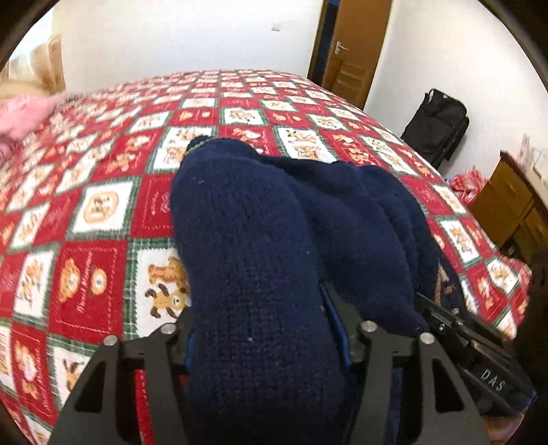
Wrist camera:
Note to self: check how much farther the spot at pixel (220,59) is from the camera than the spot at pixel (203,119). Depth difference is 42.5 inches.
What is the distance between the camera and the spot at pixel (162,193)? The camera is 8.2 inches from the spot at pixel (162,193).
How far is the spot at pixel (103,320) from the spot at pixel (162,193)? Somewhere around 5.8 inches.
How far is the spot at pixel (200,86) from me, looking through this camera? Maybe 22.7 inches.
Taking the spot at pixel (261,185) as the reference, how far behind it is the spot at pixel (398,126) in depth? 67.2 inches.
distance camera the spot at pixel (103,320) It's roughly 4.5 inches from the lens.
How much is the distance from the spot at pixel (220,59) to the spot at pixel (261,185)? It's about 84.3 inches.
